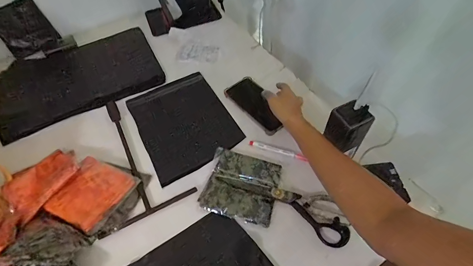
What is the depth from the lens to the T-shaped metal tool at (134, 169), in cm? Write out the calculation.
Edge pixels: (109, 101), (109, 234)
Real span parallel to the image plane: about 27.3 cm
Span in the image = 234 - 101 = 133 px
Focal length: about 280 px
Depth = focal length * real span / span in the image = 280 * 27.3 / 133 = 57.5 cm
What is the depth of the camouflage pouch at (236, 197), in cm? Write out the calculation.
Edge pixels: (205, 183), (274, 202)
Real span parallel to the image plane: about 13.1 cm
Span in the image = sqrt((274 - 205)^2 + (202 - 183)^2) = 72 px
Depth = focal length * real span / span in the image = 280 * 13.1 / 72 = 50.9 cm
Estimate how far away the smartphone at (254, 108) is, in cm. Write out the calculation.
Edge pixels: (234, 83), (282, 127)
Real span parallel to the image plane: about 14.6 cm
Span in the image = sqrt((282 - 234)^2 + (127 - 83)^2) = 65 px
Depth = focal length * real span / span in the image = 280 * 14.6 / 65 = 62.9 cm
